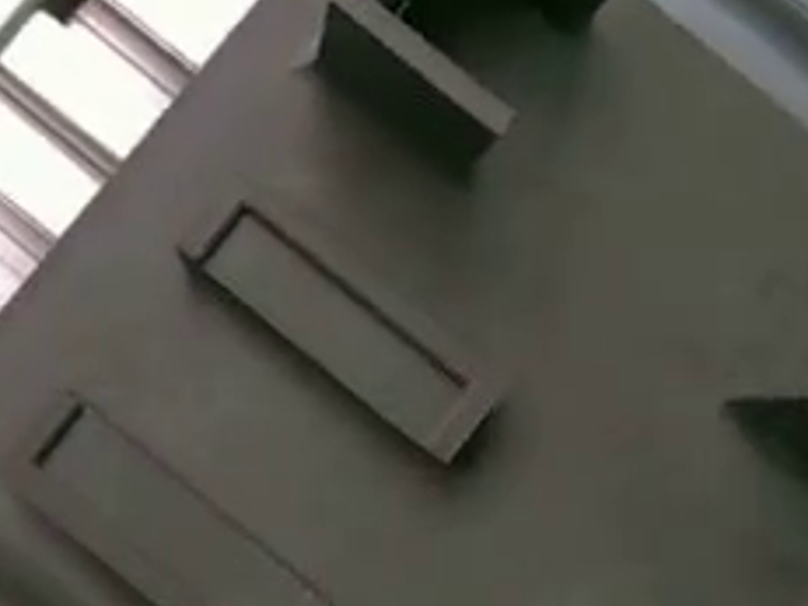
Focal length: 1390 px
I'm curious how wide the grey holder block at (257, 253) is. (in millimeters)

The grey holder block at (257, 253): about 17 mm.

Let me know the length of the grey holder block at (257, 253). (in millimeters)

I make the grey holder block at (257, 253) about 56 mm.

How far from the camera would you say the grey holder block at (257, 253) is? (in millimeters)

Around 233 mm.

